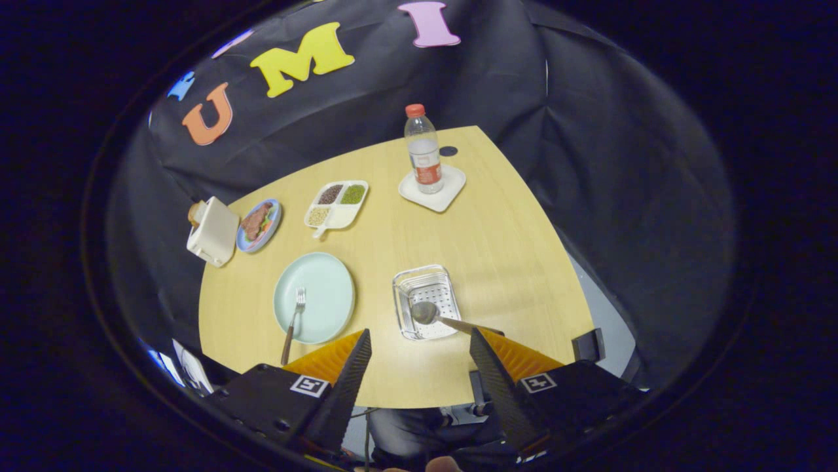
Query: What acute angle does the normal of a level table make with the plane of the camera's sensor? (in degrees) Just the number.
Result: 58
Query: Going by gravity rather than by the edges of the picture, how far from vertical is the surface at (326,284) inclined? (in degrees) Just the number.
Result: 86
